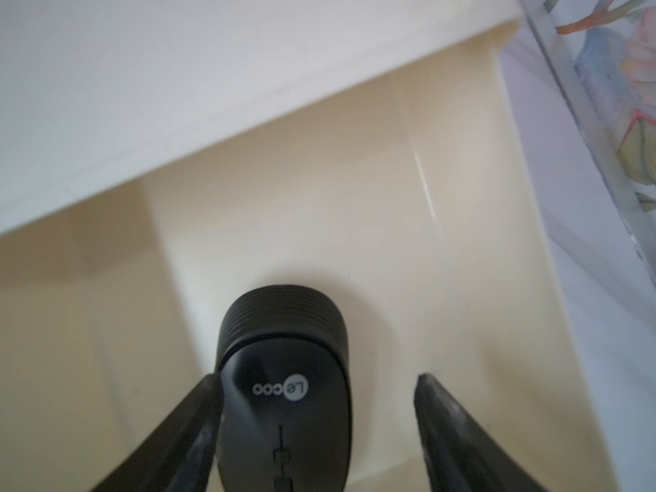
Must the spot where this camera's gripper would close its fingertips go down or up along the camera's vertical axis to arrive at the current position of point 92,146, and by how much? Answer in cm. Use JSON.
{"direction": "up", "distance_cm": 7.1}

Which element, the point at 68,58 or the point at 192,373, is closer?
the point at 68,58

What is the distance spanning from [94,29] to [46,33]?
14 millimetres

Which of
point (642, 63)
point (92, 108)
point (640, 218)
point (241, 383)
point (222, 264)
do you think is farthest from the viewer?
point (640, 218)

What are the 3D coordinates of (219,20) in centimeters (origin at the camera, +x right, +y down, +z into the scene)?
(-2.9, -5.7, 7.1)

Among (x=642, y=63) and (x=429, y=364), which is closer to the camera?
(x=429, y=364)

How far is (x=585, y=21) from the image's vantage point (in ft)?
0.984

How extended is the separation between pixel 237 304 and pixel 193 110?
0.247ft

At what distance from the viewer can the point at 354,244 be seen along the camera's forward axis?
13.5 cm

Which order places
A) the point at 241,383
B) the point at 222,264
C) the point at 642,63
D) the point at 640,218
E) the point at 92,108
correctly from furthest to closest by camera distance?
the point at 640,218
the point at 642,63
the point at 222,264
the point at 241,383
the point at 92,108

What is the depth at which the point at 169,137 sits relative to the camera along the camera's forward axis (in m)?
0.062

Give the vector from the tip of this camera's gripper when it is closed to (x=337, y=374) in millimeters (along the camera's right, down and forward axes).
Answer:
(7, -2, 9)

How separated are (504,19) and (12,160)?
13.0 cm

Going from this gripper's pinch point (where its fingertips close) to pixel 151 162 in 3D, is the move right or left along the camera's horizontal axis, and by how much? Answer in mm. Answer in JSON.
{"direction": "left", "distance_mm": 38}

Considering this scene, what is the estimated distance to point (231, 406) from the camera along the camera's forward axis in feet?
0.335

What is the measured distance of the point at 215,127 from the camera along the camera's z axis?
6.2 centimetres

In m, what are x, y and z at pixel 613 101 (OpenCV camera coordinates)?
(0.310, -0.147, 0.306)

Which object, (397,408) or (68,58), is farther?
(397,408)

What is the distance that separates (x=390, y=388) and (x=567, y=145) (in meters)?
0.321

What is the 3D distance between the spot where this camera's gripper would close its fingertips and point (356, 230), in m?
0.069

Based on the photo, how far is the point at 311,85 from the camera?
63 millimetres

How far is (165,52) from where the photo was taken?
0.070m

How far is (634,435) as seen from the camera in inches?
11.22

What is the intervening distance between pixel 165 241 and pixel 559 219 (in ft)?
1.183

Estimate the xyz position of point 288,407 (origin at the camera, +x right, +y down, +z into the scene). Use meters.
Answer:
(-0.015, 0.056, 0.104)

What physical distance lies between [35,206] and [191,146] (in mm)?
39

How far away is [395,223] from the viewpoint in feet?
0.446
